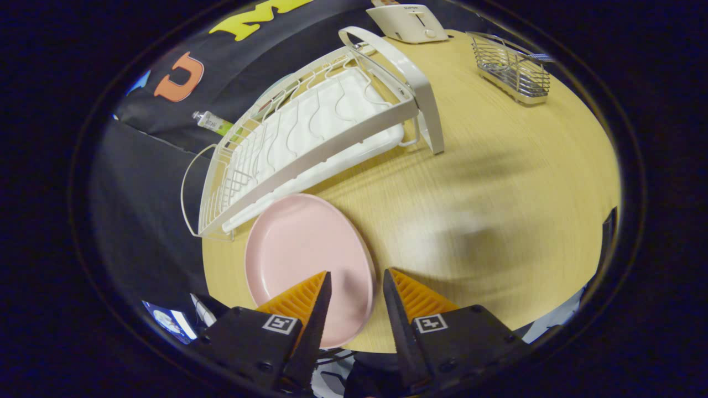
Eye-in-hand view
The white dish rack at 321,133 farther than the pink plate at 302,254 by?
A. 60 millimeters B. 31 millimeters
A
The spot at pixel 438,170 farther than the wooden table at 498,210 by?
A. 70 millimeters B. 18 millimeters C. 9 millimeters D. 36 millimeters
D
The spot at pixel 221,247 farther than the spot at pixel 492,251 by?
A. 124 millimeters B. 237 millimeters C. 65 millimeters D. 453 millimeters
B
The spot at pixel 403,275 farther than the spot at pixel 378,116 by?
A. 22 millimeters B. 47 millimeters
A
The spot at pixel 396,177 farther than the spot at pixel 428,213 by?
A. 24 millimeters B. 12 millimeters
A
